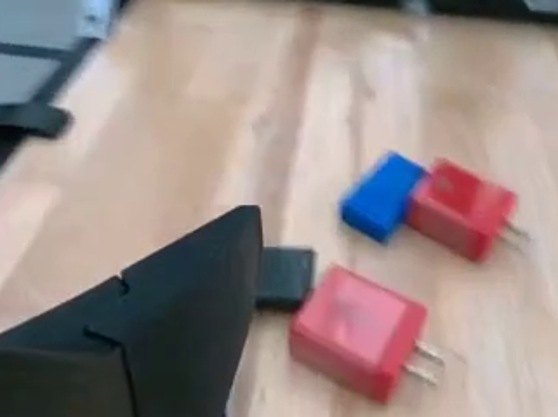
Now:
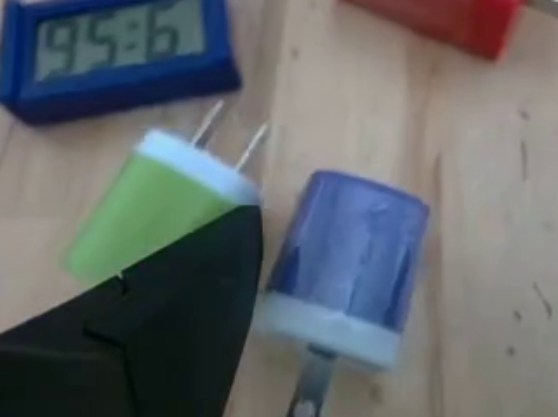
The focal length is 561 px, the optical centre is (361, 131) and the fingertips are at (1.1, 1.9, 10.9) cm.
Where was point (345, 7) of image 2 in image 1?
[296, 364]
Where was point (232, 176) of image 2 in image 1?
out of view
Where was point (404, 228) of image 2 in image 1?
out of view
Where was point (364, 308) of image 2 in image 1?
out of view
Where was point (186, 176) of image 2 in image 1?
out of view
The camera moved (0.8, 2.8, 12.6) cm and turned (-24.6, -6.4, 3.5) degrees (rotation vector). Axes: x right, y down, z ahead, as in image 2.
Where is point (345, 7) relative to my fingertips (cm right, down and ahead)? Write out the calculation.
Match in image 1: (296, 364)
Lens distortion: small
Corrected for the turn = (296, 364) rotated by (24.6, 6.4, -3.5) degrees = (368, 112)
Shift in y = 112 - 7 = 105 px
Pixels from centre = 112 - 131 = -19 px
Depth = (focal length × move down - pixels from centre × move ahead) / shift = (561 × 2.8 - (-19) × 12.6) / 105 = (1570.8 - (-239.4)) / 105 = 1810.2 / 105 = 17.2 cm
Right of the camera = (x - centre x) × depth / focal length = (345 - 361) × 17.2 / 561 = -0.5 cm
Down from the camera = (y - centre y) × depth / focal length = (7 - 131) × 17.2 / 561 = -3.8 cm
From the fingertips = (right, down, depth) - fingertips = (-0.5, -3.8, 17.2) - (1.1, 1.9, 10.9) = (-1.6, -5.7, 6.3) cm
Between the fingers? no
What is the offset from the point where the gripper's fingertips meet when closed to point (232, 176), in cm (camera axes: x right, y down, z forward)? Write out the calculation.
Match in image 1: out of view, so can't triangulate
Depth ≈ 11.6 cm
Right of the camera = (x - centre x) × depth / focal length = (232 - 361) × 11.6 / 561 = -2.7 cm
Down from the camera = (y - centre y) × depth / focal length = (176 - 131) × 11.6 / 561 = 0.9 cm
From the fingertips = (right, down, depth) - fingertips = (-2.7, 0.9, 11.6) - (1.1, 1.9, 10.9) = (-3.8, -1.0, 0.7) cm
Between the fingers? maybe
